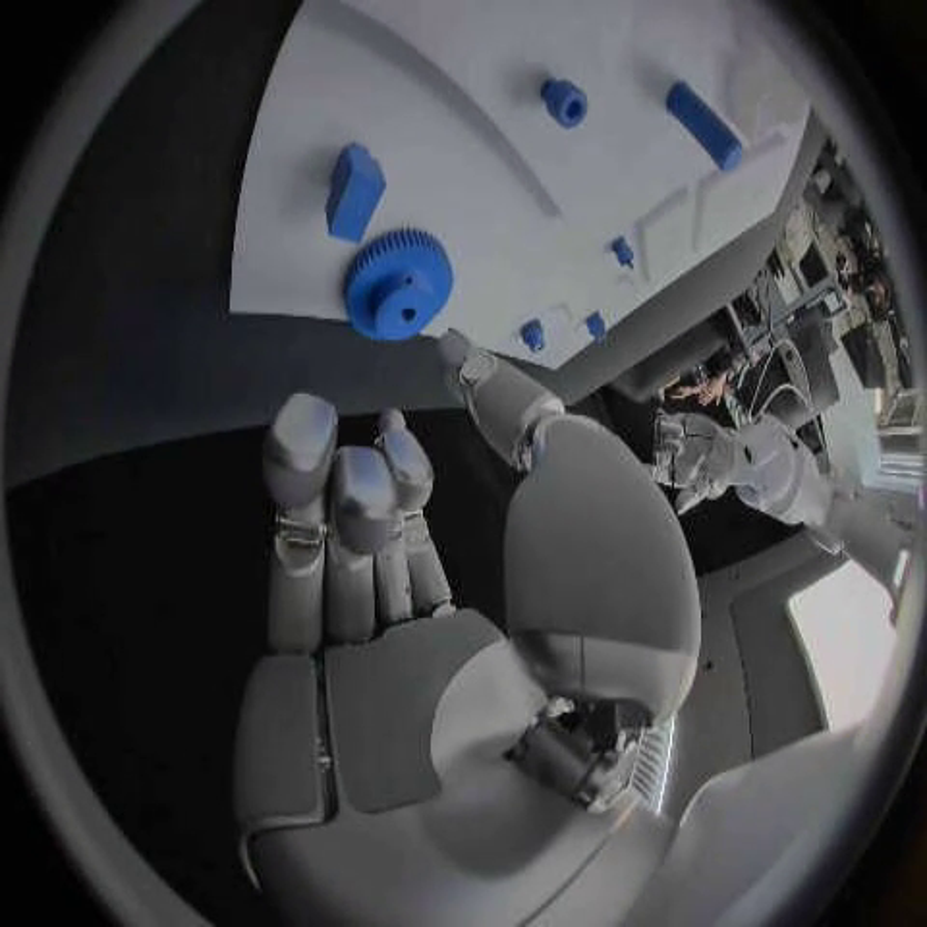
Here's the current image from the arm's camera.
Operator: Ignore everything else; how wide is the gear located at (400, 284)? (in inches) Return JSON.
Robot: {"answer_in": 2.4}
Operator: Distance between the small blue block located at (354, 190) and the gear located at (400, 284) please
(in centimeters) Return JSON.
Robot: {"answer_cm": 5.8}
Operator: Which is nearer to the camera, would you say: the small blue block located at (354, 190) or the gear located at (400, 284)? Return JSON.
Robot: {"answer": "small blue block"}
